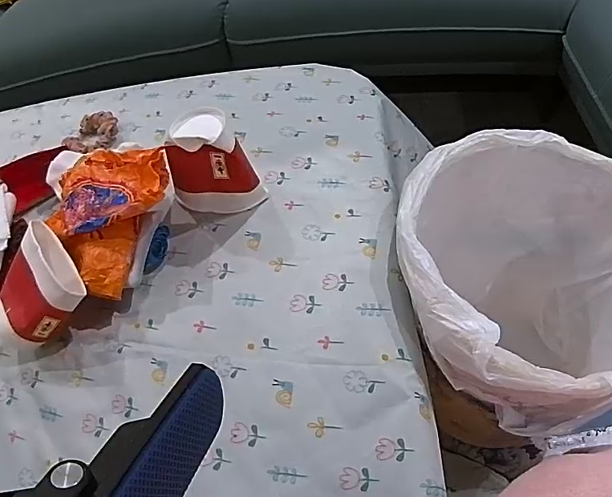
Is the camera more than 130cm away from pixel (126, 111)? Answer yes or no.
no
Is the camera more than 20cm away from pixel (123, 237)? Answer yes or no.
yes
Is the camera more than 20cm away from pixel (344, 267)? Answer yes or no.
yes
